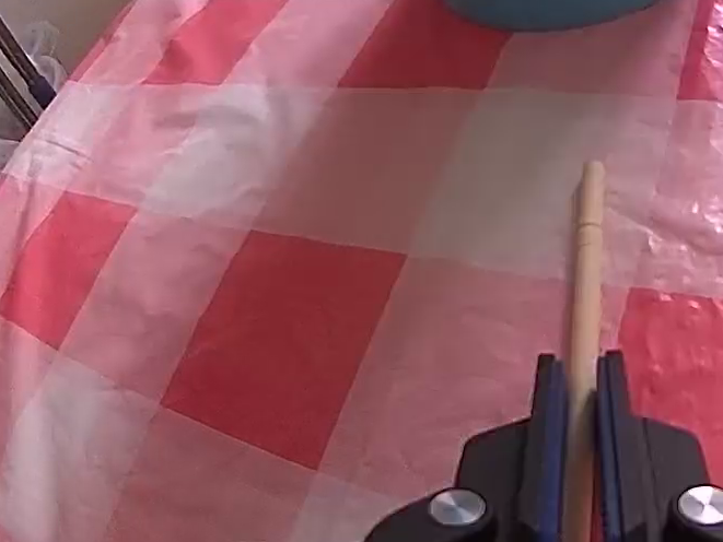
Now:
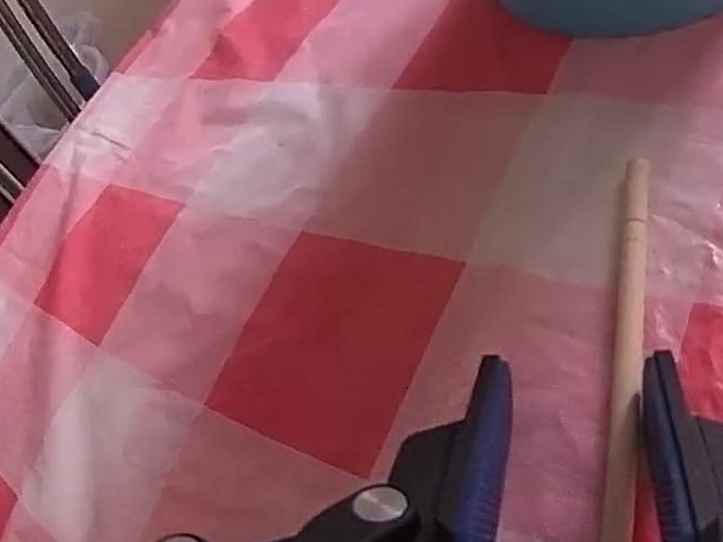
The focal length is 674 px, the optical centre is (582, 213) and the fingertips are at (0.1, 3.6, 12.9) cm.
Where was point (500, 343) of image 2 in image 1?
[441, 334]
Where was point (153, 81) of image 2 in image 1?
[107, 88]
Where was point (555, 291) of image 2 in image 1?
[492, 280]
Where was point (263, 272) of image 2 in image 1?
[213, 272]
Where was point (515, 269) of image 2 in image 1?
[455, 260]
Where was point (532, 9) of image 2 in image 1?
[471, 4]
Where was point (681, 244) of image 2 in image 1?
[617, 230]
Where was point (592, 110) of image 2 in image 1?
[530, 102]
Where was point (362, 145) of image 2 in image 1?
[308, 144]
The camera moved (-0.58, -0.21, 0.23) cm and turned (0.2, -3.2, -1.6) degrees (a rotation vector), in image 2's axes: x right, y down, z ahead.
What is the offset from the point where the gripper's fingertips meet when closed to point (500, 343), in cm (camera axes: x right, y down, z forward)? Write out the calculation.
Same point in image 1: (441, 334)
Lens distortion: too large to triangulate
Estimated depth ≈ 14.4 cm
Right of the camera = (x - centre x) * depth / focal length = (500 - 582) * 14.4 / 674 = -1.8 cm
Down from the camera = (y - centre y) * depth / focal length = (343 - 213) * 14.4 / 674 = 2.8 cm
Offset = (right, down, depth) - fingertips = (-1.8, 2.8, 14.4) - (0.1, 3.6, 12.9) = (-1.9, -0.8, 1.5) cm
Would closing now pinch that exact spot? no
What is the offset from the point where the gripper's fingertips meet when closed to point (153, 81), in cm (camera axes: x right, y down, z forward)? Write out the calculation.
Same point in image 1: (107, 88)
Lens distortion: too large to triangulate
Estimated depth ≈ 25.1 cm
Right of the camera ≈ -19.1 cm
Down from the camera ≈ -5.9 cm
Offset = (right, down, depth) - fingertips = (-19.1, -5.9, 25.1) - (0.1, 3.6, 12.9) = (-19.2, -9.5, 12.2) cm
Would closing now pinch that exact spot? no
